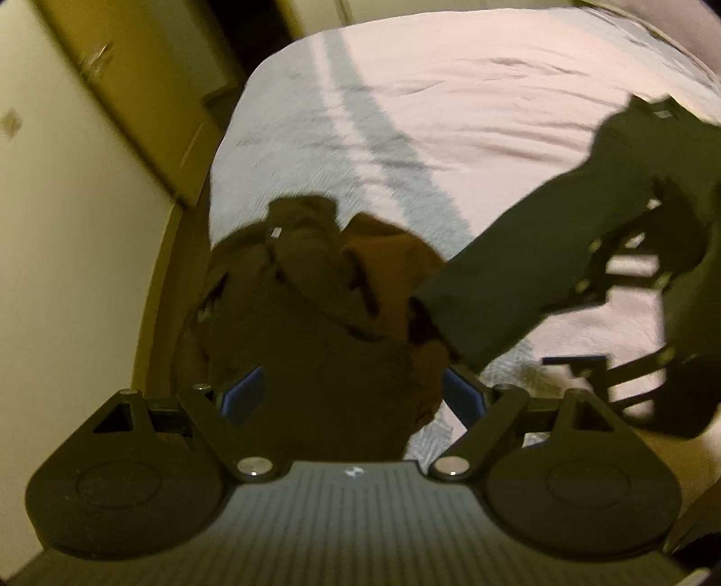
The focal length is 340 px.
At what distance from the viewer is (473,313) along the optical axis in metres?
0.291

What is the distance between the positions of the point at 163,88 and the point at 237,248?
1.557 m

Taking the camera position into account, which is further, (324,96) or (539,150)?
(324,96)

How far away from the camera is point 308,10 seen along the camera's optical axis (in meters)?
1.437

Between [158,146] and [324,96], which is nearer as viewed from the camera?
[324,96]

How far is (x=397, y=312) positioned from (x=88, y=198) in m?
1.383

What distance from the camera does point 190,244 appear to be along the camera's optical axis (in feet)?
5.130

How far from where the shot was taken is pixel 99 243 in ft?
3.504

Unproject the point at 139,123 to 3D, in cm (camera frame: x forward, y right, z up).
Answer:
(116.8, -101.2, 81.7)

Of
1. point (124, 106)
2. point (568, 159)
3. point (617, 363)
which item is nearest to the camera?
point (617, 363)

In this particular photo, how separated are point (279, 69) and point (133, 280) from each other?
1066 mm

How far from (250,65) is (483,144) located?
275.4 centimetres

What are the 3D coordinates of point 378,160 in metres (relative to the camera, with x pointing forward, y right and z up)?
(0.512, 0.032, 0.223)

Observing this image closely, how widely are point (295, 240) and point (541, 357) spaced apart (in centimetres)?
29.6

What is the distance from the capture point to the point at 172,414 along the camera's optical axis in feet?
0.286

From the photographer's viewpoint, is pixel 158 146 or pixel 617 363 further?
pixel 158 146

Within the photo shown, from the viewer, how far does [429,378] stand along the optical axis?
0.294 meters

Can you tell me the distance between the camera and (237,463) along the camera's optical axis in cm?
6.4

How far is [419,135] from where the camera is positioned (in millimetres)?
519

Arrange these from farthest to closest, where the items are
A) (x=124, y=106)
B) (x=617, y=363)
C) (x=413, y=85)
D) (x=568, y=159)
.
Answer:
(x=124, y=106) > (x=413, y=85) > (x=568, y=159) > (x=617, y=363)

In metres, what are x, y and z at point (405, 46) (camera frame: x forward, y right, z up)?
(0.714, 0.126, 0.675)

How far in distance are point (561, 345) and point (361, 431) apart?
217 mm

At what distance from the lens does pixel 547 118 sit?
0.476 m
